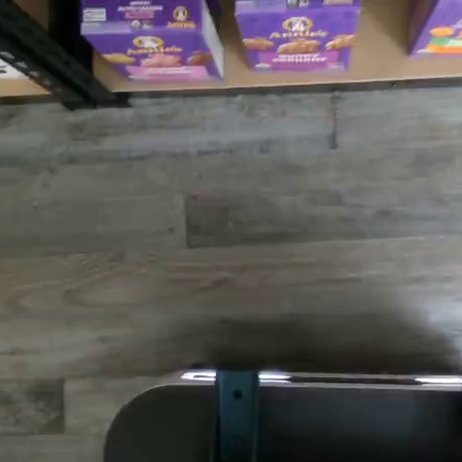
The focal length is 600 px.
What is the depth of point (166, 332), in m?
0.933
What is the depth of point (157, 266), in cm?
93.9
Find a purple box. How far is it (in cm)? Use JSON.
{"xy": [291, 35], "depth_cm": 72.6}
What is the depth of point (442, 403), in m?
0.580
